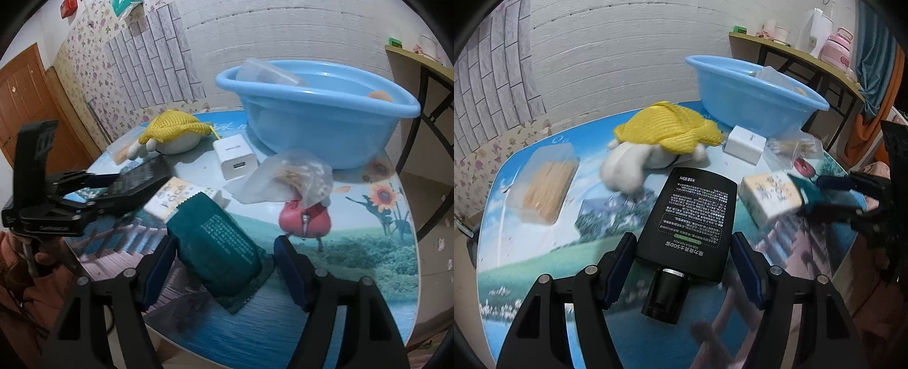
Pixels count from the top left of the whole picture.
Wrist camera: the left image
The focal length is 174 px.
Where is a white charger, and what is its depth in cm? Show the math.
Pixel: (236, 159)
Edge pixels: (220, 161), (252, 150)
Size in the image = sqrt((252 - 220)**2 + (161 - 150)**2) = 34 px
Real size ~ 3.4 cm
Depth = focal length * real size / size in the image = 174 * 3.4 / 34 = 17.4 cm
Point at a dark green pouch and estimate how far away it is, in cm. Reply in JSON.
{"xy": [218, 241], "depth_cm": 11.4}
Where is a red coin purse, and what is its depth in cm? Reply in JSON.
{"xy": [305, 221], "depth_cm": 13.1}
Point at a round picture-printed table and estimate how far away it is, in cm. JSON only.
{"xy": [355, 255], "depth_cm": 9.8}
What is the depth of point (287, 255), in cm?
8.8
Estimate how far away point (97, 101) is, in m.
1.058
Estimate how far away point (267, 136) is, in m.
0.172
